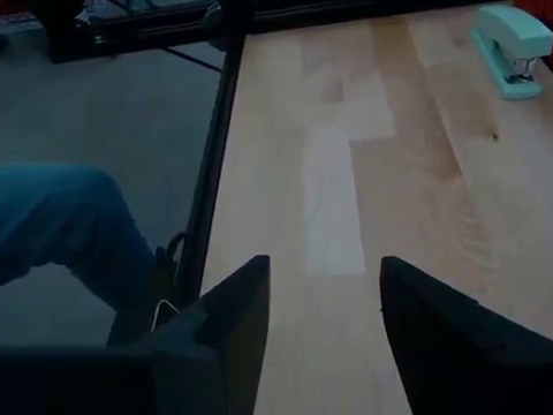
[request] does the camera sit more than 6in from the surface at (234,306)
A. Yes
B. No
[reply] B. No
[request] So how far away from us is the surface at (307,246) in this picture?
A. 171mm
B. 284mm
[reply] B. 284mm
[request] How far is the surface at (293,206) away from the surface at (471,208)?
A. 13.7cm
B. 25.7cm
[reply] A. 13.7cm
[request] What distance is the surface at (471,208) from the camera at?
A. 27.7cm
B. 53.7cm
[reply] A. 27.7cm
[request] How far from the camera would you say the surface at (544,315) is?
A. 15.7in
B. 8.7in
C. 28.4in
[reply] B. 8.7in
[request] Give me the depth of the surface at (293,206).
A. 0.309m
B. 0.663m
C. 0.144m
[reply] A. 0.309m
